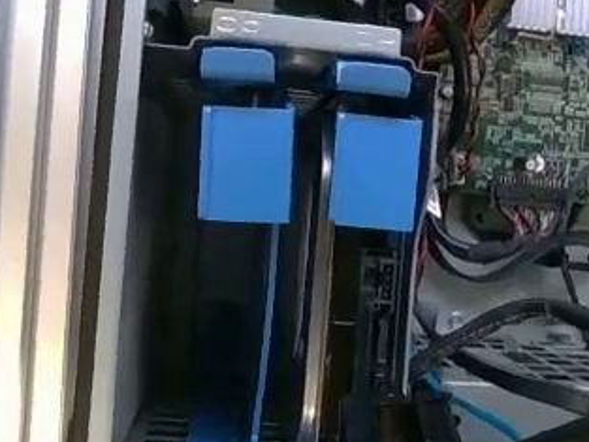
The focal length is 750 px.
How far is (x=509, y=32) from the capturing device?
30.9 centimetres

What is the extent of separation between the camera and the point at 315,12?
289 millimetres

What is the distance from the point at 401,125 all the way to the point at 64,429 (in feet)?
0.72

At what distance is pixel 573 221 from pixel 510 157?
43 mm

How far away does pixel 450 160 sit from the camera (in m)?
0.31

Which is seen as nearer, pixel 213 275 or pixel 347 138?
pixel 347 138

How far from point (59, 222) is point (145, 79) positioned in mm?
162

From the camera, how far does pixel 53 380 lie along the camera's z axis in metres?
0.32

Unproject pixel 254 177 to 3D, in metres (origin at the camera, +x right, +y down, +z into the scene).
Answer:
(-0.009, -0.010, 0.169)

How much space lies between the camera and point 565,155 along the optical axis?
314mm

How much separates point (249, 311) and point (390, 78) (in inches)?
6.27

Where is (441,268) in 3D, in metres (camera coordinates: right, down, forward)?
(0.063, 0.020, 0.317)

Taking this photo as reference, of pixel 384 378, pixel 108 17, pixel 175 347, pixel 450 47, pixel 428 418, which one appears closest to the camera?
pixel 428 418

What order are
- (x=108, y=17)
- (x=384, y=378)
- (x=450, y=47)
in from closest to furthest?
1. (x=108, y=17)
2. (x=384, y=378)
3. (x=450, y=47)

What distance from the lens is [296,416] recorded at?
189 millimetres

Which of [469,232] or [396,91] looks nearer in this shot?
[396,91]

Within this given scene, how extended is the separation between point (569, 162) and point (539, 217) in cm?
2.8

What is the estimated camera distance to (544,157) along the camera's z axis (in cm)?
31.2

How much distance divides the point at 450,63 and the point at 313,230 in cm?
10.6

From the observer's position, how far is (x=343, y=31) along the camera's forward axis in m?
0.17

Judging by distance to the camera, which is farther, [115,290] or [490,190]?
[490,190]

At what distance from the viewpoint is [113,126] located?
0.505ft

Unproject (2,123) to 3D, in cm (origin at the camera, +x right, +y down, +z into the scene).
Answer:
(-12.1, -4.1, 31.4)
